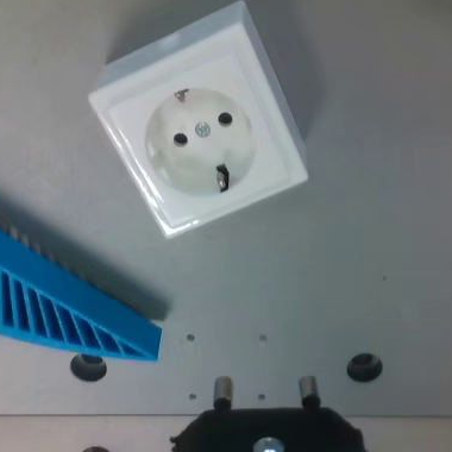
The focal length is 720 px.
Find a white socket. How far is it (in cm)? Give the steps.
Position in the image: (193, 111)
Endpoints: (162, 40), (234, 209)
Span in pixels = sqrt((234 - 162)^2 + (209 - 40)^2) = 184 px
True span: about 6.9 cm
Depth = focal length * true span / span in pixels = 720 * 6.9 / 184 = 27.0 cm
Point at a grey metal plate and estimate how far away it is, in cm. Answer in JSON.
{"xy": [433, 250], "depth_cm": 33.6}
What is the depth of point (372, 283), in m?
0.344
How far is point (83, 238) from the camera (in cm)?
32.9
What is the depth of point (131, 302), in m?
0.346
